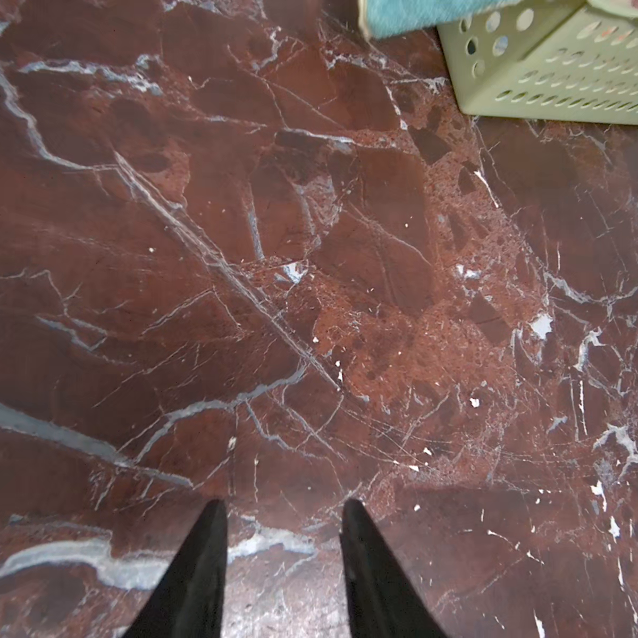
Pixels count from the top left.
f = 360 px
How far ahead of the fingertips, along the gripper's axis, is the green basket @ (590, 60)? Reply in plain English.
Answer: The remaining forward travel before the fingers are even with the green basket @ (590, 60) is 18.3 centimeters.
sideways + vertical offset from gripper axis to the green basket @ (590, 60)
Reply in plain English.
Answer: Aligning the claw with the green basket @ (590, 60) in gripper coordinates takes 18.0 centimeters right and 11.9 centimeters up.
